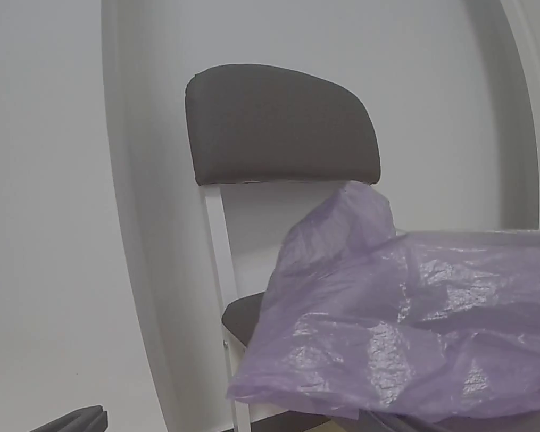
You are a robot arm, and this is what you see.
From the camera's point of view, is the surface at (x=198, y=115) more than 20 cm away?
Yep.

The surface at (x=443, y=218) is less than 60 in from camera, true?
Yep.

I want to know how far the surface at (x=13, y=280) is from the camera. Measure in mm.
I'd estimate 138 mm.

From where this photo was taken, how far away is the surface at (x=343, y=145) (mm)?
505 mm or so.

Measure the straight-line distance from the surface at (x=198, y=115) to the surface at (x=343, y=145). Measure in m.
About 0.265 m.

